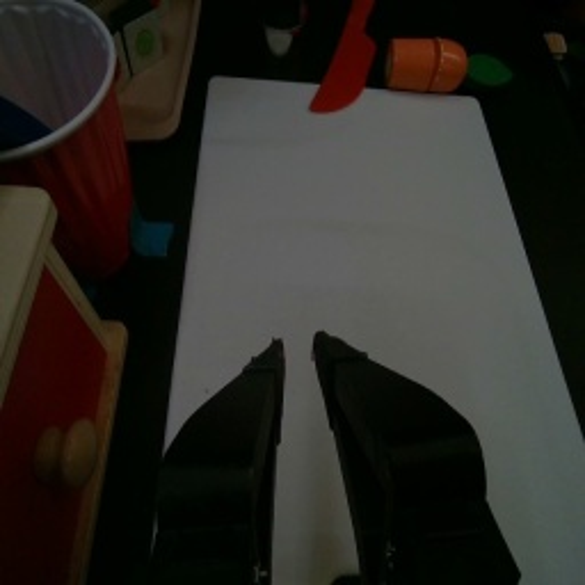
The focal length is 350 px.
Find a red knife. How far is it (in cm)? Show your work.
Position in the image: (346, 58)
Edges: (334, 52), (372, 68)
Apparent span = sqrt((372 - 334)^2 + (68 - 52)^2) = 41 px
True span ≈ 3.8 cm
Distance from the camera = focal length * true span / apparent span = 350 * 3.8 / 41 = 32.4 cm
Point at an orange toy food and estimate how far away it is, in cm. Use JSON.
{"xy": [428, 65], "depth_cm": 30.2}
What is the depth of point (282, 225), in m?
0.26
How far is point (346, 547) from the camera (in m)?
0.18
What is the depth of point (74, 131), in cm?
15.6
